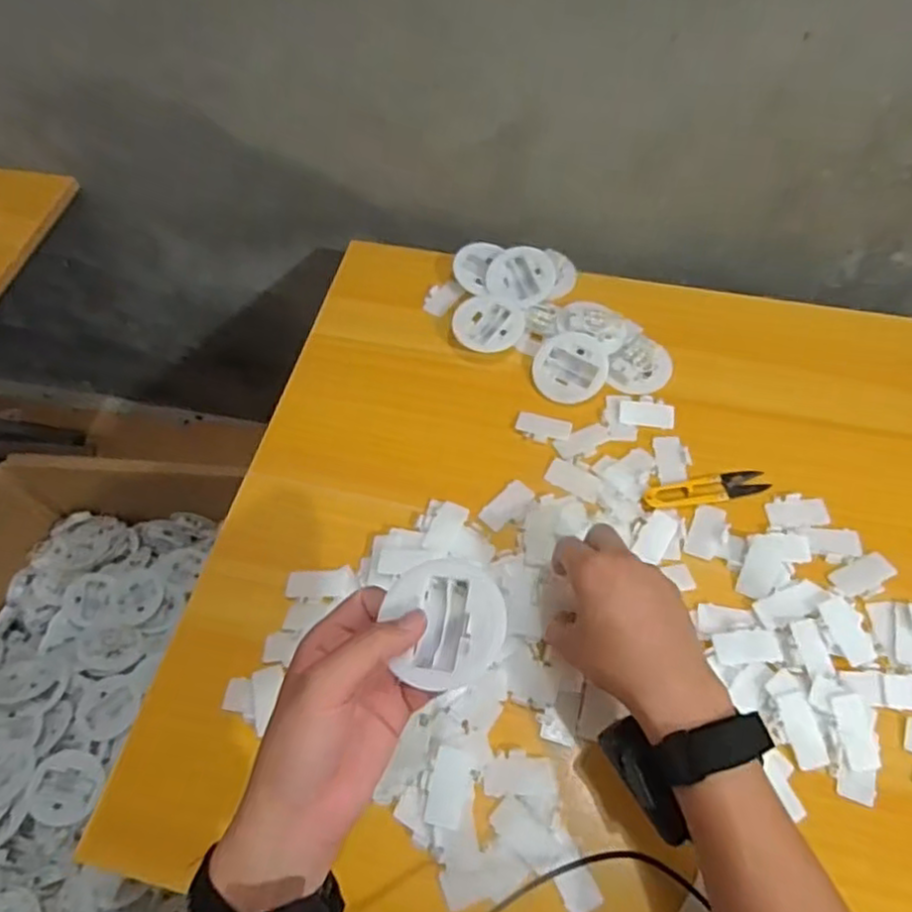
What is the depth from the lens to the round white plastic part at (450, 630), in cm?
35.5
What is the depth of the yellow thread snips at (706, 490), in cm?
55.9
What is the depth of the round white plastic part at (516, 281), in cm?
66.2
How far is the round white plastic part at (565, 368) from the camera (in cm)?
62.0
